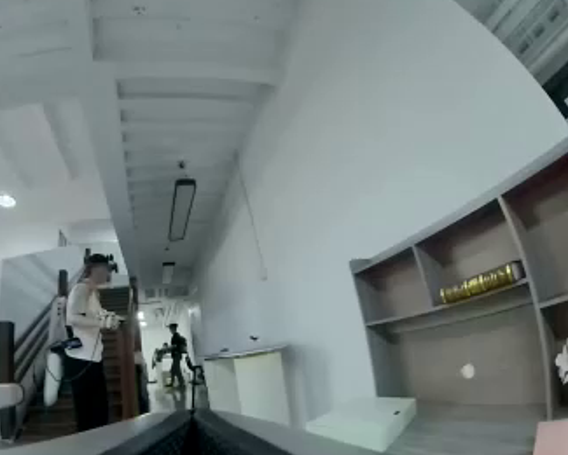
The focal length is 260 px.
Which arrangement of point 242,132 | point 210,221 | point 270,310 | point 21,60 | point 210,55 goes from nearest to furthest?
point 21,60 < point 210,55 < point 270,310 < point 242,132 < point 210,221

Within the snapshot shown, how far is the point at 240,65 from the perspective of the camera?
5.509ft

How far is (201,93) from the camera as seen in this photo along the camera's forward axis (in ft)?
6.362

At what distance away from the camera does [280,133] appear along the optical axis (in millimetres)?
1901

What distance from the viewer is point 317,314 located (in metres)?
1.554

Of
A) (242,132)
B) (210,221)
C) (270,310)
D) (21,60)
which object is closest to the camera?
(21,60)

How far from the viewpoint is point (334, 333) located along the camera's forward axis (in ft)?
4.605

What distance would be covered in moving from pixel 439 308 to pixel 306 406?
123.9 cm

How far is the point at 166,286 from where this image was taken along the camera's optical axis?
4.377 m

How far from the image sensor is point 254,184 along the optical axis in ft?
7.671

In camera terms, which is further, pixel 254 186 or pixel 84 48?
pixel 254 186

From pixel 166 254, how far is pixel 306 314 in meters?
3.126

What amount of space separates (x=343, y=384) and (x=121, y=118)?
93.48 inches

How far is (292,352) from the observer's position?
175.3cm

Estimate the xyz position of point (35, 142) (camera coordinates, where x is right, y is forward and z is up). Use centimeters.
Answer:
(-247.6, 198.6, 106.4)

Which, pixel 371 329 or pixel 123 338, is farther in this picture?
pixel 123 338

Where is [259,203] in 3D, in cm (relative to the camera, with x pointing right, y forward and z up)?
(-19.7, 224.3, 19.8)

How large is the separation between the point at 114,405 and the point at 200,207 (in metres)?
2.531

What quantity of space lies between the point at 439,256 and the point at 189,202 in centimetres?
217.0

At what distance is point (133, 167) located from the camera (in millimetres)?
2272

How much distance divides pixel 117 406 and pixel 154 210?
231.7cm

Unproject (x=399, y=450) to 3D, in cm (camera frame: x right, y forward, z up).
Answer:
(33.9, 54.3, -53.0)

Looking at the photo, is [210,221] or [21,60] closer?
[21,60]
